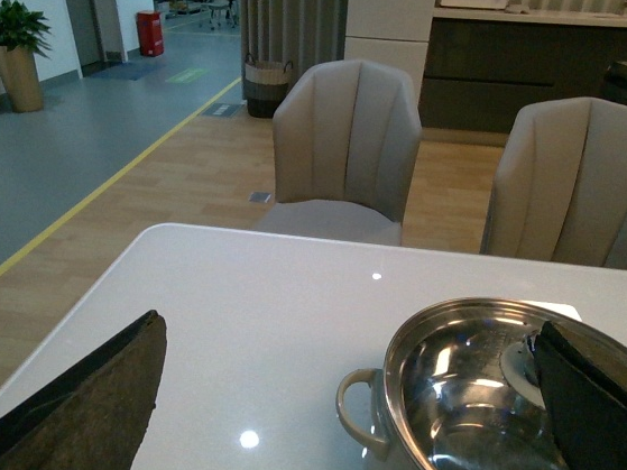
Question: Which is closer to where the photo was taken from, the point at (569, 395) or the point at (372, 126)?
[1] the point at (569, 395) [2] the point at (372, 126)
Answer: [1]

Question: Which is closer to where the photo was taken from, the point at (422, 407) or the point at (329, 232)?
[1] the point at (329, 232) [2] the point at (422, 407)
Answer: [2]

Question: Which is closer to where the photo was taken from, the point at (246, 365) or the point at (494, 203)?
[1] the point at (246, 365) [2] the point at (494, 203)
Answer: [1]

